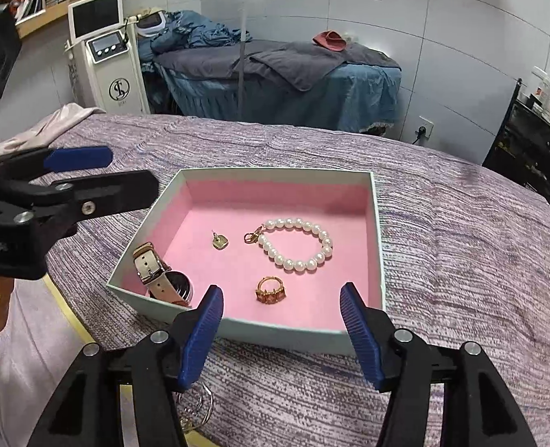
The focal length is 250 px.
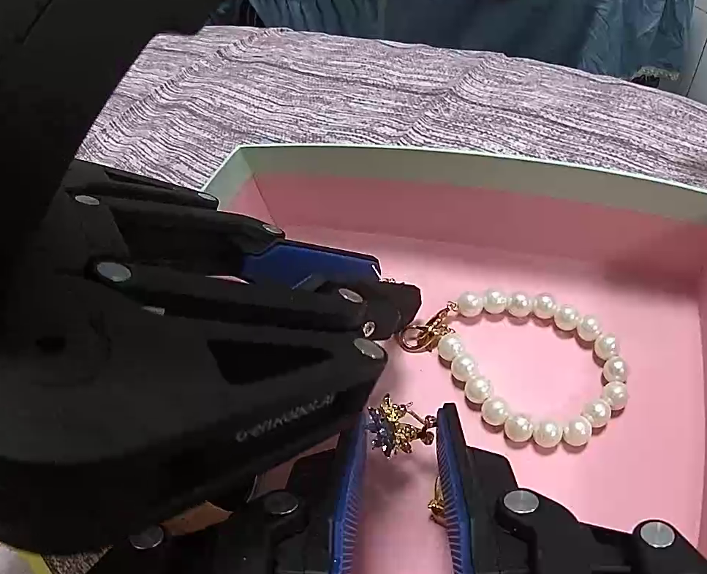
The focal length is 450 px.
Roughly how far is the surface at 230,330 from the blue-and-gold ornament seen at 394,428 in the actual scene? around 73 millimetres
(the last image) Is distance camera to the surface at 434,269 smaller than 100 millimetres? no
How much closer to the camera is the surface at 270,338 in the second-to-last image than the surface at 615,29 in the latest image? 414 millimetres
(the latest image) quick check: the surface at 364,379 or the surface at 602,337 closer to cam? the surface at 364,379
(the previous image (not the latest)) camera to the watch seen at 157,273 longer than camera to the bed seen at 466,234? no
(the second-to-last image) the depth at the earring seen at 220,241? around 237 millimetres
